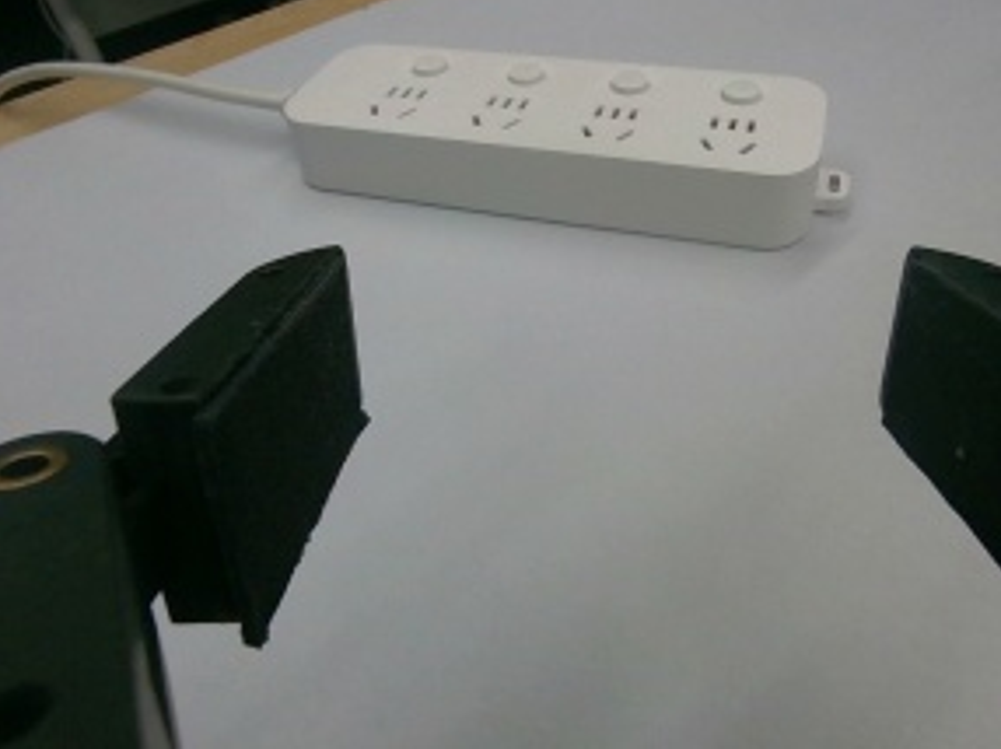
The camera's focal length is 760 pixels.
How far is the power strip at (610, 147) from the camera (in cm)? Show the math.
True size ≈ 19.6 cm
Edges: (287, 118), (817, 166)
Size in pixels = √((817 - 287)² + (166 - 118)²) = 532 px
Depth = focal length × true size / size in pixels = 760 × 19.6 / 532 = 28.0 cm
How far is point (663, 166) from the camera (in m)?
0.255
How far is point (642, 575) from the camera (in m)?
0.184
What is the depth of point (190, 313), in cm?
26.3
